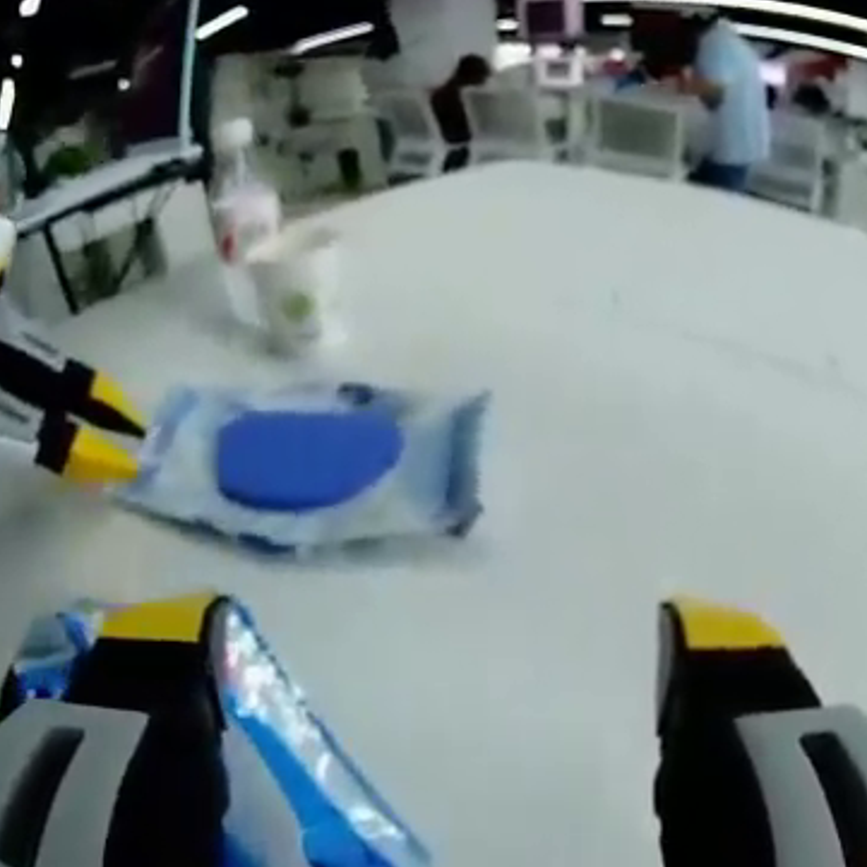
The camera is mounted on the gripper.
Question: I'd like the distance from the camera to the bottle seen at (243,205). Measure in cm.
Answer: 36.7

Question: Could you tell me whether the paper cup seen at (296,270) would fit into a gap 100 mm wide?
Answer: Yes.

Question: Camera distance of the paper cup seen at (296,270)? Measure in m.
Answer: 0.330

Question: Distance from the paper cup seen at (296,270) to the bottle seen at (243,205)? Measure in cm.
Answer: 9.4

